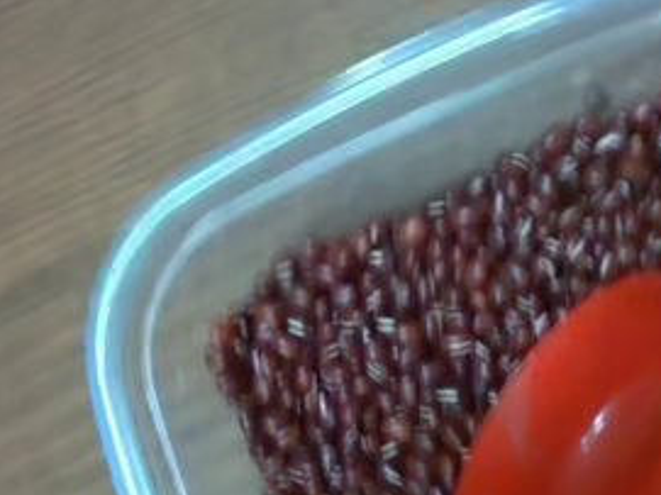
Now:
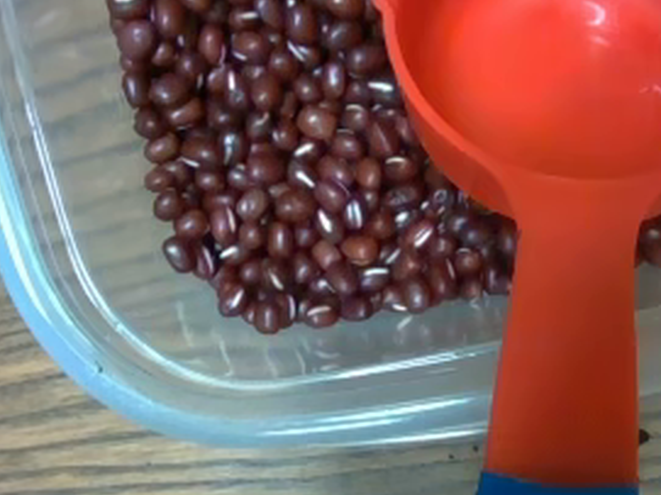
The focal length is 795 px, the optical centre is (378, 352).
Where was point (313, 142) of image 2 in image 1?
[395, 445]
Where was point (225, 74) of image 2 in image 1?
[317, 399]
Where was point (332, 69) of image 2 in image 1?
[405, 382]
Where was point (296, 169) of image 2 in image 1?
[384, 469]
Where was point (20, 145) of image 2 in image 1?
out of view
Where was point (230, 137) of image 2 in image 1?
[326, 449]
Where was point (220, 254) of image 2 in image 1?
out of view
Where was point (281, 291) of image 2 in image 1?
out of view
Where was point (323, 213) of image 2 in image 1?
out of view
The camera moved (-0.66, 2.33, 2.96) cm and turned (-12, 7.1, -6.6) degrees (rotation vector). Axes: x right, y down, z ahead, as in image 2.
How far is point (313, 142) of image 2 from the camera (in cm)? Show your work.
Match in image 1: (395, 445)
Lens distortion: small
With the camera's turn undone = (395, 445) rotated by (12, -7.1, 6.6) degrees = (295, 274)
Disparity in y = 274 - 142 = 132 px
Pixels from centre = 274 - 352 = -78 px
Depth = (focal length * move down - pixels from centre * move ahead) / disparity = (795 * 2.33 - (-78) * 2.96) / 132 = (1852.35 - (-230.88)) / 132 = 2083.23 / 132 = 15.8 cm
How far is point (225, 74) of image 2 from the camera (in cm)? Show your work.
Match in image 1: (317, 399)
Lens distortion: small
With the camera's turn undone = (317, 399) rotated by (12, -7.1, 6.6) degrees = (220, 218)
Disparity in y = 218 - 74 = 144 px
Pixels from centre = 218 - 352 = -134 px
Depth = (focal length * move down - pixels from centre * move ahead) / disparity = (795 * 2.33 - (-134) * 2.96) / 144 = (1852.35 - (-396.64)) / 144 = 2248.99 / 144 = 15.6 cm
